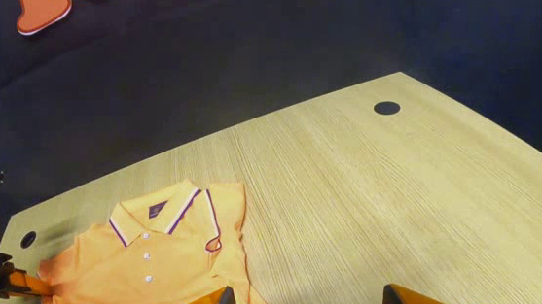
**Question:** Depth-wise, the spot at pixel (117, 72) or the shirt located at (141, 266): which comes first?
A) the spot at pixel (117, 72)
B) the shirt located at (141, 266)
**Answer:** B

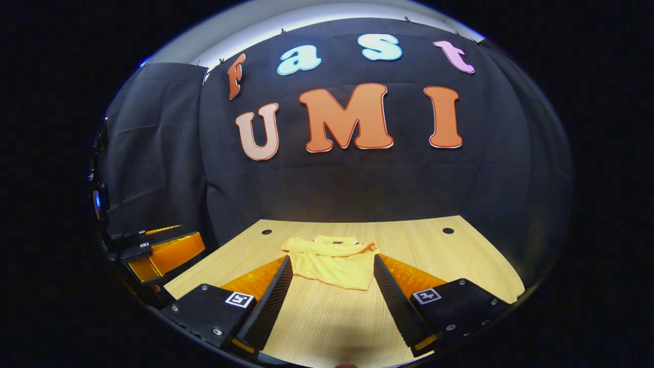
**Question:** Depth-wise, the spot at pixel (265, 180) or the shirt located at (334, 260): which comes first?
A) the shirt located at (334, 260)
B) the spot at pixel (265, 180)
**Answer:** A

